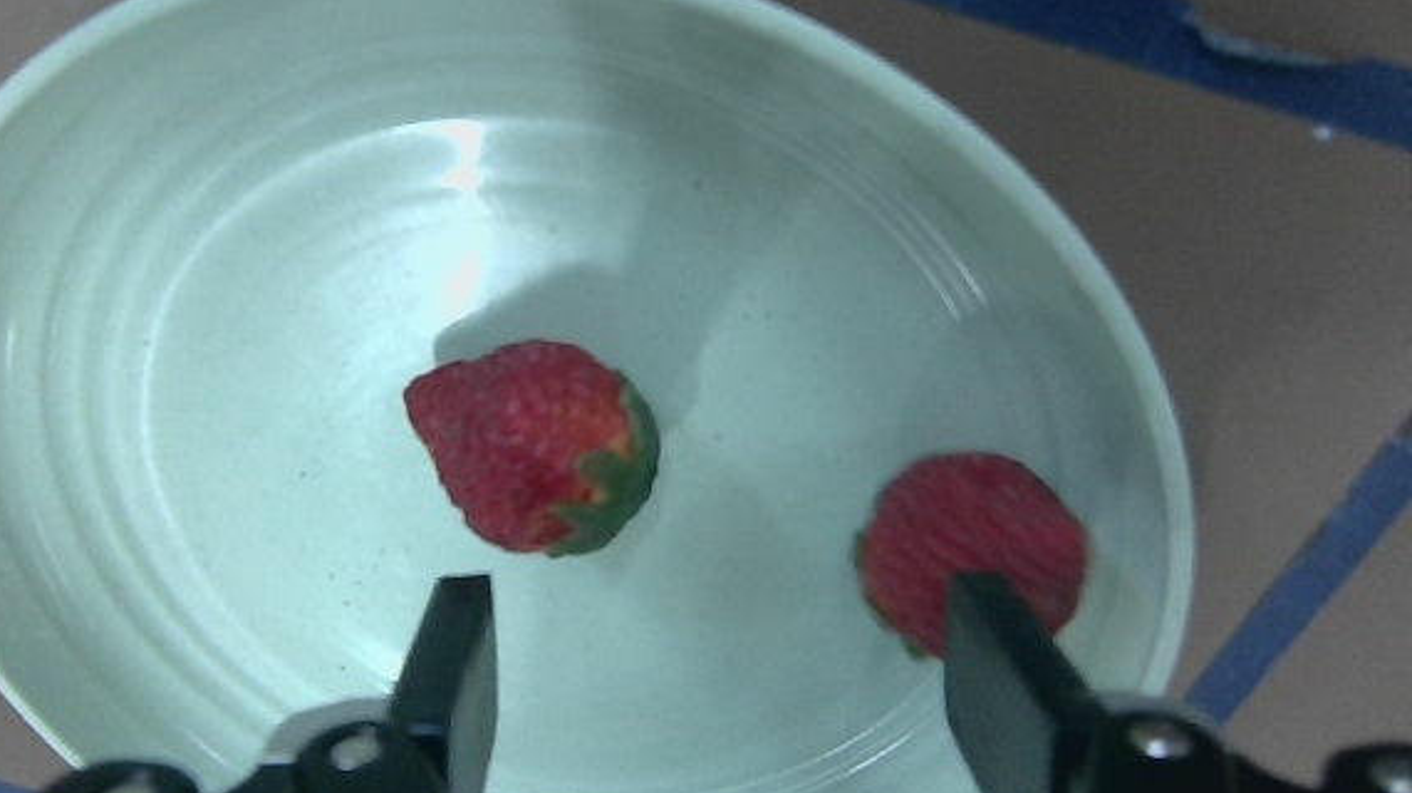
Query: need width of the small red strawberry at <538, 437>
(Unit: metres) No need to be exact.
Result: 0.03 metres
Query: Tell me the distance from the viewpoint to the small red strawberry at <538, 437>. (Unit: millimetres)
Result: 160 millimetres
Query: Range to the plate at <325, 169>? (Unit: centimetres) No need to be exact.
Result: 16 centimetres
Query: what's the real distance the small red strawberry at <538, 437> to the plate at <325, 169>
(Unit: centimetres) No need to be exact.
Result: 5 centimetres
